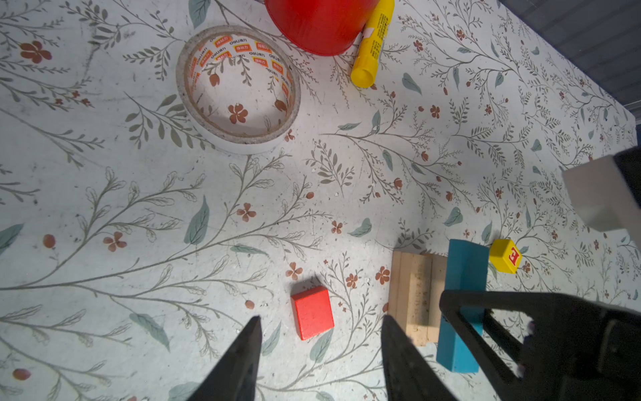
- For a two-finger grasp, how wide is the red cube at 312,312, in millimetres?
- 31 millimetres
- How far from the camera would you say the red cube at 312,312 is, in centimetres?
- 18.4 centimetres
